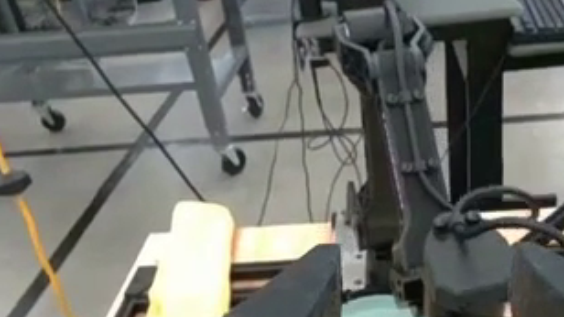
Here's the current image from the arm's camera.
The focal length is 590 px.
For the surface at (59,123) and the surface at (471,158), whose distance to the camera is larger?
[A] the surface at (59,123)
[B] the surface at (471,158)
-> [A]
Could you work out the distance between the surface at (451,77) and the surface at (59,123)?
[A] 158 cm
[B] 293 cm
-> [B]
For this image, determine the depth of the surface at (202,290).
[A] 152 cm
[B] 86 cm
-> [B]
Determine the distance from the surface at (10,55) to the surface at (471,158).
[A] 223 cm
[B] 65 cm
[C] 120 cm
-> [A]
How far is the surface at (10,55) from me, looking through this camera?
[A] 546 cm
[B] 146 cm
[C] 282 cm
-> [C]
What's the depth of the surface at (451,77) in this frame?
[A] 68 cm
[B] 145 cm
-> [B]
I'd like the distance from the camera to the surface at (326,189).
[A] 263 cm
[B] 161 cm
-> [A]
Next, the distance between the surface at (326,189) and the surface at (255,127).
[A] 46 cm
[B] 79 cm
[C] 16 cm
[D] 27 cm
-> [B]
